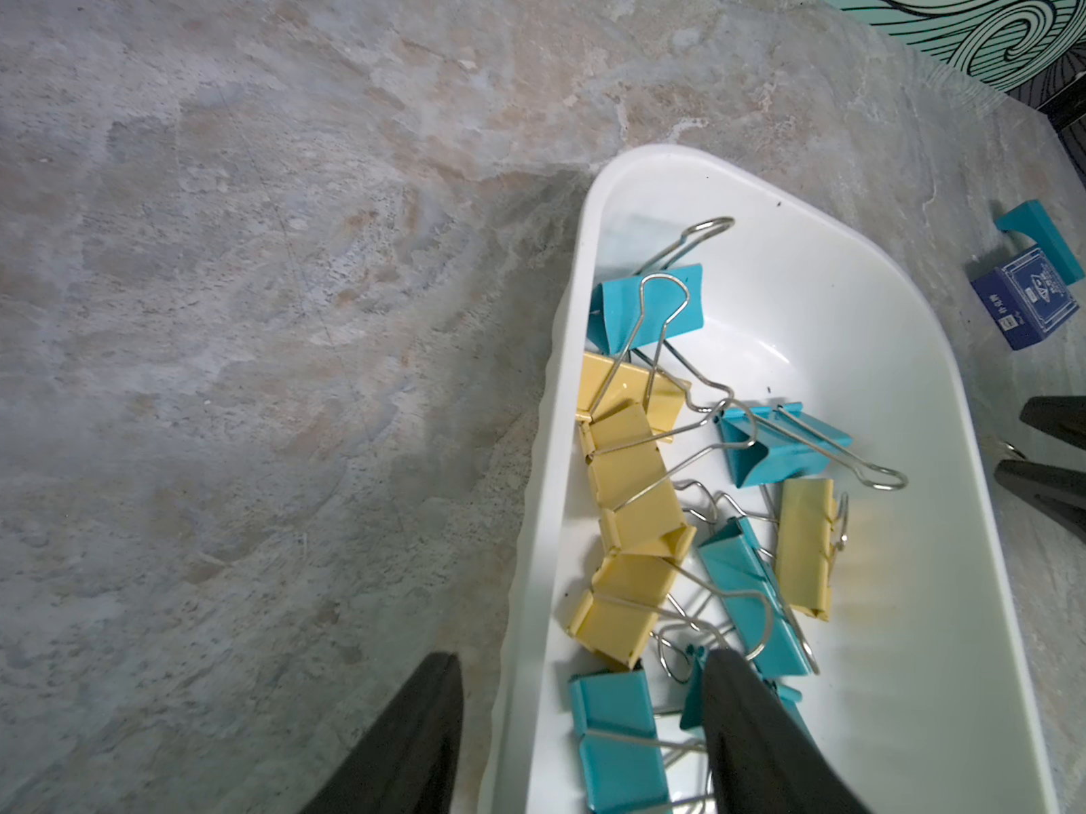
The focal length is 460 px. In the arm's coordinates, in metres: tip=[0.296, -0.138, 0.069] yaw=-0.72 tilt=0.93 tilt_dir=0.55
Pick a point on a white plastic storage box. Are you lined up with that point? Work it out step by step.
White plastic storage box: at (818, 332)
Spot straight below the gripper: (514, 656)
Offset right in the picture ≈ 0.131 m
Offset up in the picture ≈ 0.125 m
Picture right, in the arm's axes = (cos(yaw), sin(yaw)) = (cos(-0.72), sin(-0.72)) = (0.752, -0.659)
Picture up, in the arm's axes = (-sin(yaw), cos(yaw)) = (0.659, 0.752)
Move = offset right × picture right + offset up × picture up = 0.131 × (0.752, -0.659) + 0.125 × (0.659, 0.752) = (0.181, 0.008) m
Target = tip + move = (0.296, -0.138) + (0.181, 0.008) = (0.477, -0.130) m
Distance to move = √(0.181² + 0.008²) = 0.181 m
Lined up (within 0.02 m)? 0.181 ≥ 0.02, so no
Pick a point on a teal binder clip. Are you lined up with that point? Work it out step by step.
Teal binder clip: at (737, 572)
Spot straight below the gripper: (514, 656)
Offset right in the picture ≈ 0.084 m
Offset up in the picture ≈ 0.026 m
Picture right, in the arm's axes = (cos(yaw), sin(yaw)) = (cos(-0.72), sin(-0.72)) = (0.752, -0.659)
Picture up, in the arm's axes = (-sin(yaw), cos(yaw)) = (0.659, 0.752)
Move = offset right × picture right + offset up × picture up = 0.084 × (0.752, -0.659) + 0.026 × (0.659, 0.752) = (0.080, -0.036) m
Target = tip + move = (0.296, -0.138) + (0.080, -0.036) = (0.376, -0.174) m
Distance to move = √(0.080² + (-0.036)²) = 0.088 m
Lined up (within 0.02 m)? 0.088 ≥ 0.02, so no
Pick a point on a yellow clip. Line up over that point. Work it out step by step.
Yellow clip: at (805, 552)
Spot straight below the gripper: (514, 656)
Offset right in the picture ≈ 0.118 m
Offset up in the picture ≈ 0.033 m
Picture right, in the arm's axes = (cos(yaw), sin(yaw)) = (cos(-0.72), sin(-0.72)) = (0.752, -0.659)
Picture up, in the arm's axes = (-sin(yaw), cos(yaw)) = (0.659, 0.752)
Move = offset right × picture right + offset up × picture up = 0.118 × (0.752, -0.659) + 0.033 × (0.659, 0.752) = (0.110, -0.053) m
Target = tip + move = (0.296, -0.138) + (0.110, -0.053) = (0.406, -0.191) m
Distance to move = √(0.110² + (-0.053)²) = 0.122 m
Lined up to begin with (within 0.02 m)? 0.122 ≥ 0.02, so no
